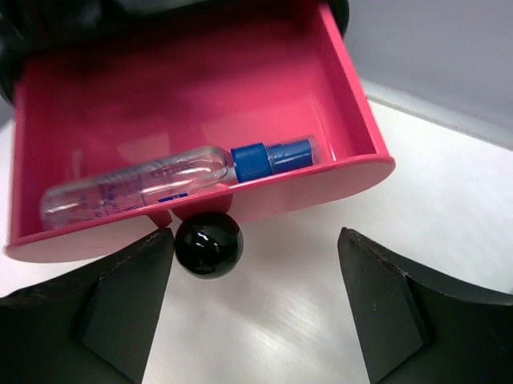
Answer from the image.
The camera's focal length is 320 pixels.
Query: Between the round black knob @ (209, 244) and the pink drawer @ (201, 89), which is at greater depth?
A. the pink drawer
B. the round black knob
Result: A
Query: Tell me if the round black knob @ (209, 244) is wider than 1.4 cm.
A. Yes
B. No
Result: A
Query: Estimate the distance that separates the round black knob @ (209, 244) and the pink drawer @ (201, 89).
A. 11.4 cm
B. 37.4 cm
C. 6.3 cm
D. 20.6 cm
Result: A
